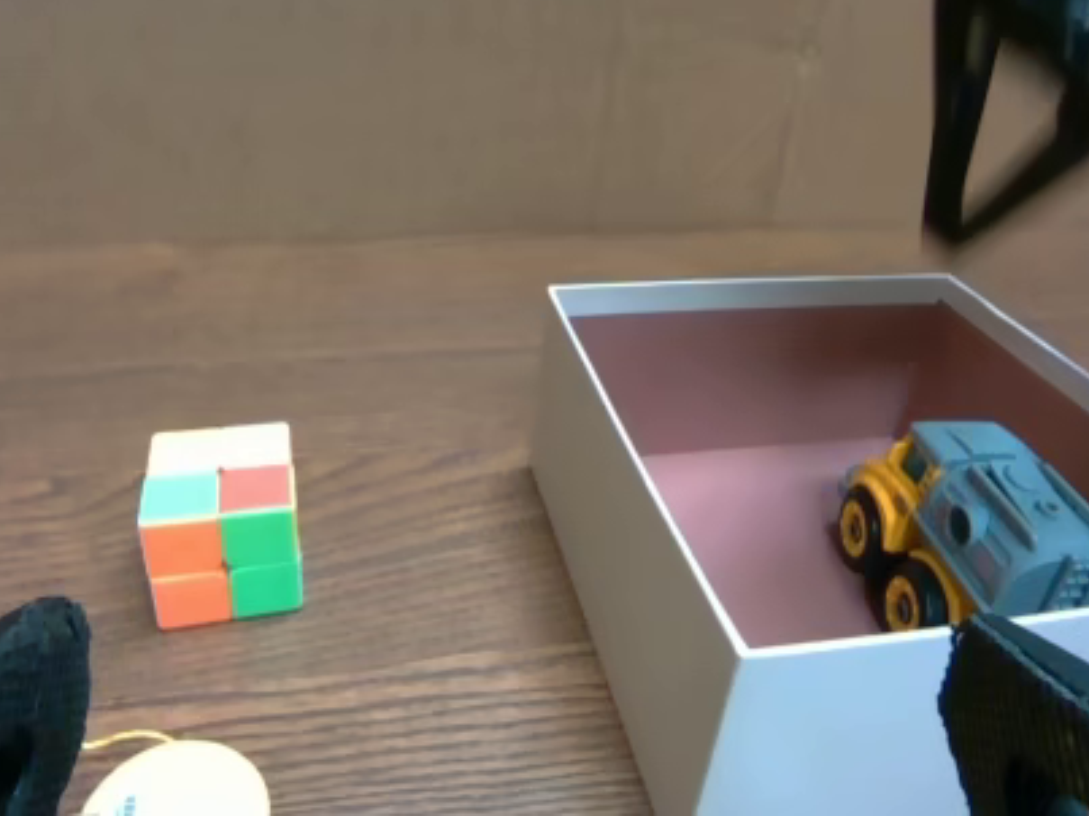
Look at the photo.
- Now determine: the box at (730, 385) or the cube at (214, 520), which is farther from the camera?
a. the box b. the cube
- a
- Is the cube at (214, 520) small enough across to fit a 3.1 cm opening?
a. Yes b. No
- b
